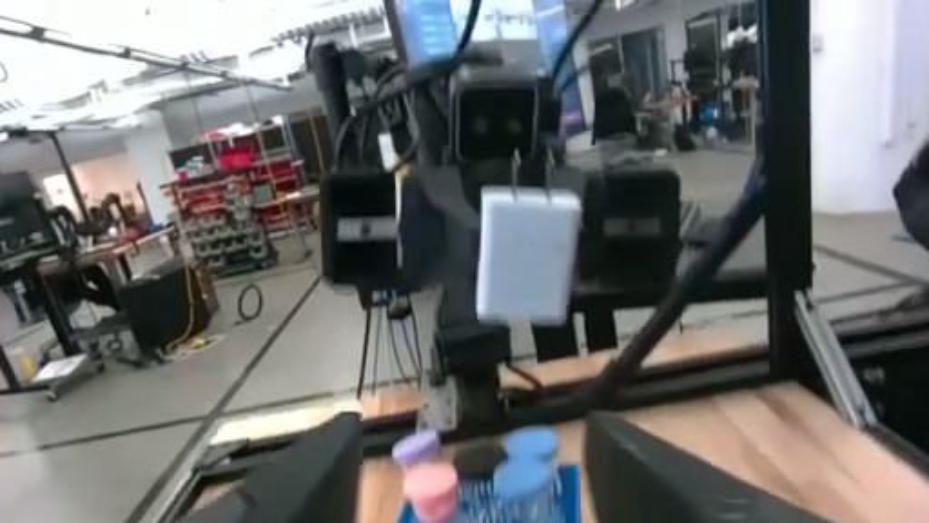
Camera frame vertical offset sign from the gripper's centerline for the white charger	up
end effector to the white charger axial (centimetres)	12
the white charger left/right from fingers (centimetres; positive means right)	+3
